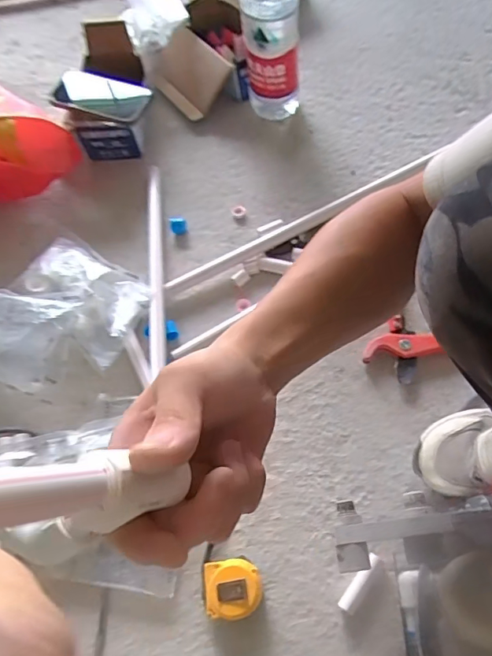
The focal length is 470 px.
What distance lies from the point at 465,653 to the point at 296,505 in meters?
0.25

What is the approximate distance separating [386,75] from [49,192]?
0.65 meters

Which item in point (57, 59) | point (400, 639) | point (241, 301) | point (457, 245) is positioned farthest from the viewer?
point (57, 59)

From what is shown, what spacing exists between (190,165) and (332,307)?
59.7 cm

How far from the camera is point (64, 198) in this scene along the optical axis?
0.88 meters

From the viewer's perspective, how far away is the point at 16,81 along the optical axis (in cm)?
106.5

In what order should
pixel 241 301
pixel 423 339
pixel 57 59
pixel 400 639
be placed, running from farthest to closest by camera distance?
pixel 57 59
pixel 241 301
pixel 423 339
pixel 400 639

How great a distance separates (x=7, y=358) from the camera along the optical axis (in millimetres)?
677

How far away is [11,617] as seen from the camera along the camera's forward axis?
0.340 feet

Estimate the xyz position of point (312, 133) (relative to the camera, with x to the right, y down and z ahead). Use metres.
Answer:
(0.126, -0.344, 0.887)

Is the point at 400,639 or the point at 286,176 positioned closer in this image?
the point at 400,639

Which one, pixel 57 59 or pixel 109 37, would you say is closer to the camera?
pixel 109 37

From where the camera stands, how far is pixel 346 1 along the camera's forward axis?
1076 mm

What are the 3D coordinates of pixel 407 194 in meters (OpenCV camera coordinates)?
(0.136, -0.108, 0.393)

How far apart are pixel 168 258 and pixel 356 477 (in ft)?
1.47

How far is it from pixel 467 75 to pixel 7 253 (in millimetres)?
897

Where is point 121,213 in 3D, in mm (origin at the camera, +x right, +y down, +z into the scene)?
(-209, -190, 869)

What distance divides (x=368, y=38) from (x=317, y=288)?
0.85 m

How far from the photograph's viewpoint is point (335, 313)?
36.3 cm

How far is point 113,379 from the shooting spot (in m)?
0.70

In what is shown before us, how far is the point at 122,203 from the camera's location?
0.87 metres

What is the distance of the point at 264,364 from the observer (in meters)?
0.31

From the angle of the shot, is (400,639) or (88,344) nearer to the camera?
(400,639)
